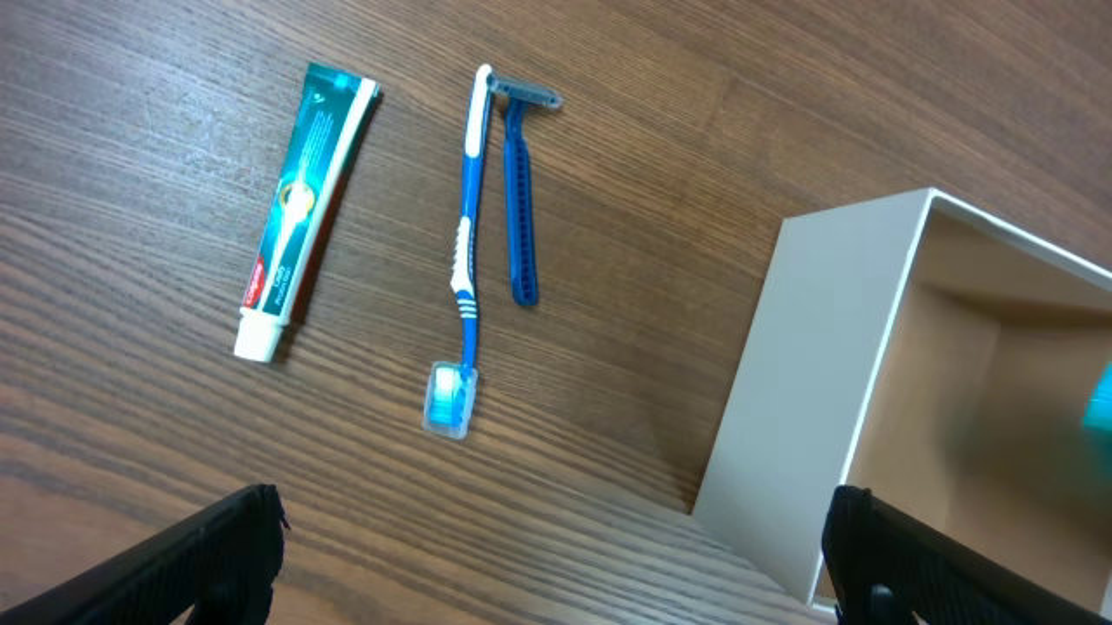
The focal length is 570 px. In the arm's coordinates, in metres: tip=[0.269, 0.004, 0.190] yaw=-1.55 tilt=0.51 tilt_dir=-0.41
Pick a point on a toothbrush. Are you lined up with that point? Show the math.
Toothbrush: at (454, 381)
Spot straight below the gripper: (466, 381)
Gap right in the image ≈ -0.005 m
Gap up in the image ≈ 0.001 m
Image right, in the arm's axes = (cos(yaw), sin(yaw)) = (cos(-1.55), sin(-1.55)) = (0.021, -1.000)
Image up, in the arm's axes = (-sin(yaw), cos(yaw)) = (1.000, 0.021)
Move = gap right · image right + gap up · image up = -0.005 · (0.021, -1.000) + 0.001 · (1.000, 0.021) = (0.001, 0.005) m
Goal = tip + move = (0.269, 0.004) + (0.001, 0.005) = (0.270, 0.009) m
Length of the move = √(0.001² + 0.005²) = 0.005 m
Lined up (within 0.02 m)? 0.005 < 0.02, so yes
